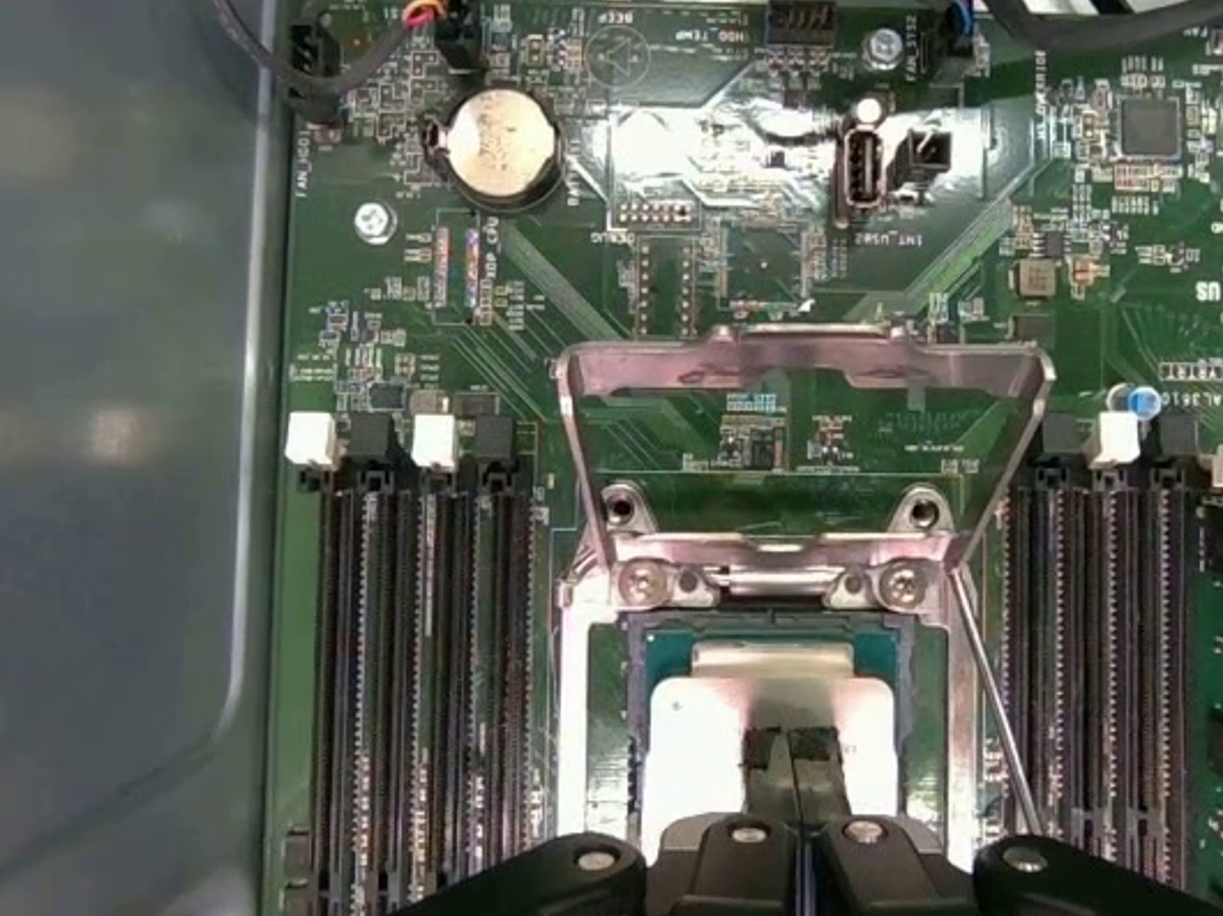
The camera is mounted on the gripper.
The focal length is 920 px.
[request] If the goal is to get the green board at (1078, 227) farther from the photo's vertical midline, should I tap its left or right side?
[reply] left
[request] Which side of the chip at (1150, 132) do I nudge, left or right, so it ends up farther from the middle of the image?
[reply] left
